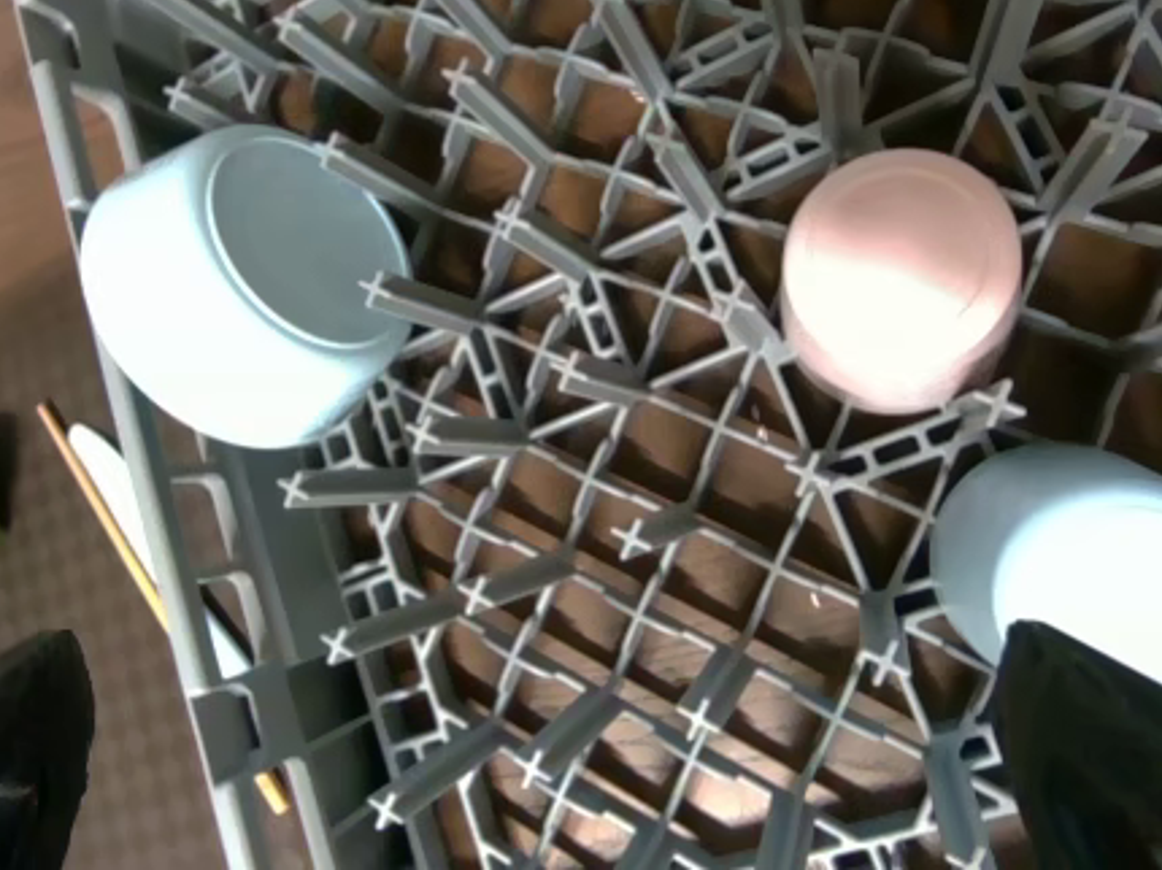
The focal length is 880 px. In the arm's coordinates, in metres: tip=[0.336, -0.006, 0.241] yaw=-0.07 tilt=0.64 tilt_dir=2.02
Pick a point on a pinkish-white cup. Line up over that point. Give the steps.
Pinkish-white cup: pixel (901, 247)
Where the gripper would land: (775, 550)
Offset right in the picture ≈ 0.042 m
Offset up in the picture ≈ 0.083 m
Picture right, in the arm's axes = (cos(yaw), sin(yaw)) = (cos(-0.07), sin(-0.07)) = (0.998, -0.070)
Picture up, in the arm's axes = (-sin(yaw), cos(yaw)) = (0.070, 0.998)
Move = offset right × picture right + offset up × picture up = 0.042 × (0.998, -0.070) + 0.083 × (0.070, 0.998) = (0.048, 0.080) m
New position = tip + move = (0.336, -0.006) + (0.048, 0.080) = (0.384, 0.074) m
Distance to move = √(0.048² + 0.080²) = 0.093 m
Already lined up (within 0.02 m)? 0.093 ≥ 0.02, so no
